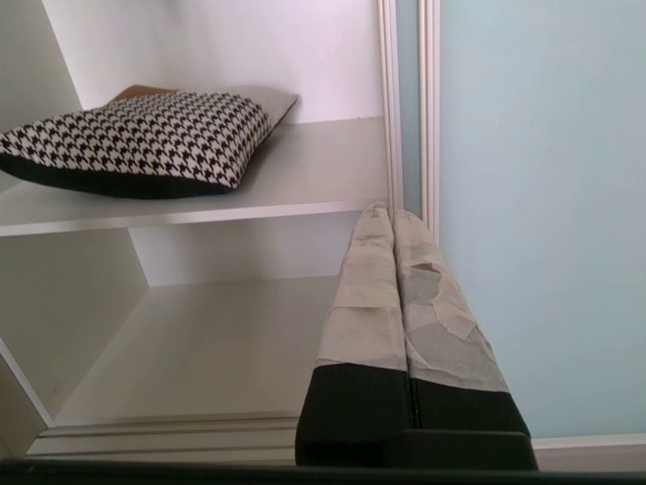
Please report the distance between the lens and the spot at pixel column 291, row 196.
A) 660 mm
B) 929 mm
A) 660 mm
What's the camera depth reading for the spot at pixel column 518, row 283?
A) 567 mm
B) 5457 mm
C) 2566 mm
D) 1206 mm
A) 567 mm
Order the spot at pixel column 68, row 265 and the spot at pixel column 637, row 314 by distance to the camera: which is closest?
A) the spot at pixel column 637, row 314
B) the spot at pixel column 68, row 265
A) the spot at pixel column 637, row 314
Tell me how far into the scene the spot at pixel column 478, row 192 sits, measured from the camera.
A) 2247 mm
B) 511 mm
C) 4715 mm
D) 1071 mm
B) 511 mm
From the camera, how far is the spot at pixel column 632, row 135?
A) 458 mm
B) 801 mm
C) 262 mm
A) 458 mm
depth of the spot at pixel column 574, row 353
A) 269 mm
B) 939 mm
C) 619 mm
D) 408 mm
C) 619 mm
